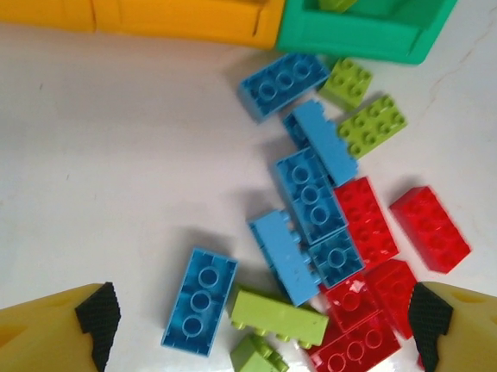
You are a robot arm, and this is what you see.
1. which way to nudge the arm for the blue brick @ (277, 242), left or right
right
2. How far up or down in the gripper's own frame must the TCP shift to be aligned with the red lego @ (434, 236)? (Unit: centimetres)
8.5 down
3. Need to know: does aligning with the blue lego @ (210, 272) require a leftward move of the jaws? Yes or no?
Yes
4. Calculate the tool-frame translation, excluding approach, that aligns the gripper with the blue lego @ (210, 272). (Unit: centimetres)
3.3 to the left, 8.5 down
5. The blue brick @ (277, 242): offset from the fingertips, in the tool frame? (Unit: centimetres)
1.2 to the right, 6.7 down, 11.4 forward
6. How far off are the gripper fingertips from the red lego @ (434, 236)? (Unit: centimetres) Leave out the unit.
21.7
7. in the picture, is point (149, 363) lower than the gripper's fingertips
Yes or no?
Yes
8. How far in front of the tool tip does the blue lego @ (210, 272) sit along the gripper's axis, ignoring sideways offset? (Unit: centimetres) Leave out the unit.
10.5
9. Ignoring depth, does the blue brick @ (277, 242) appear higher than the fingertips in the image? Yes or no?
Yes
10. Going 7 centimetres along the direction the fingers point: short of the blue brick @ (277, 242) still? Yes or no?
Yes
